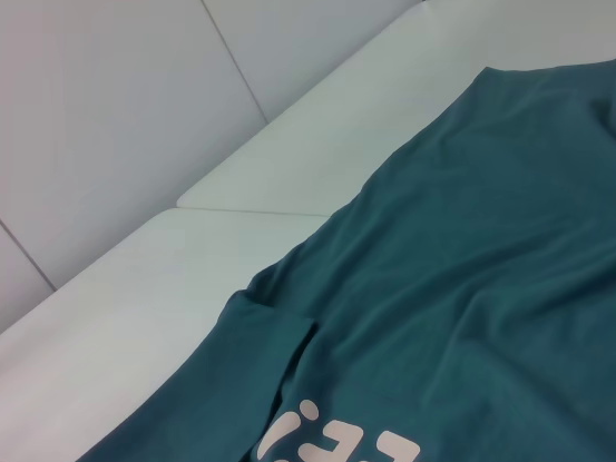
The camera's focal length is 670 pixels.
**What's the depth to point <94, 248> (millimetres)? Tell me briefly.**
It's 903 mm away.

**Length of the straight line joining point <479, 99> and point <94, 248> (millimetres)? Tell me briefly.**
Just about 528 mm.

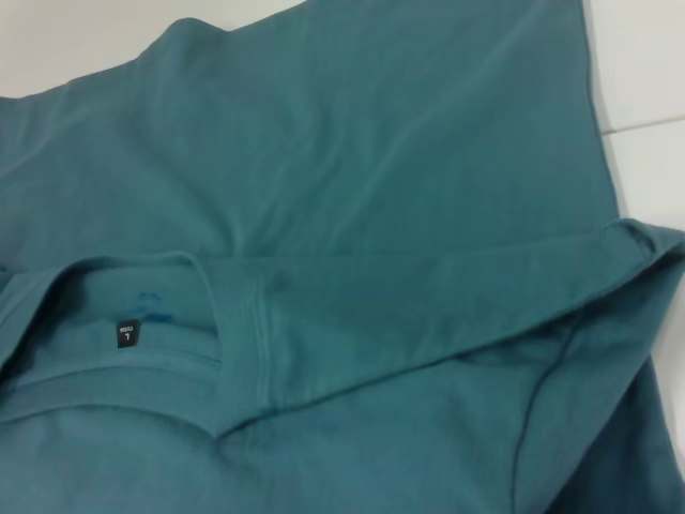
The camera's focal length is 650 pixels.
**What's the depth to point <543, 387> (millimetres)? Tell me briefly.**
It's 246 mm away.

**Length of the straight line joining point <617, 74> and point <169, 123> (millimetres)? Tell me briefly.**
Just about 295 mm.

